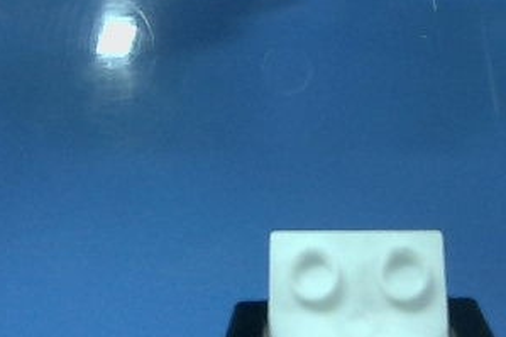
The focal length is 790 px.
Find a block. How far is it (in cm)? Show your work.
Pixel: (356, 295)
Opposite edges: (269, 325), (447, 325)
Span in the image = 447 - 269 = 178 px
Actual span ≈ 3.2 cm
Distance = focal length × actual span / span in the image = 790 × 3.2 / 178 = 14.2 cm
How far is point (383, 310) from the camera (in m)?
0.142
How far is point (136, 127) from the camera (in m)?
0.243
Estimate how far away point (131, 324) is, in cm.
22.3
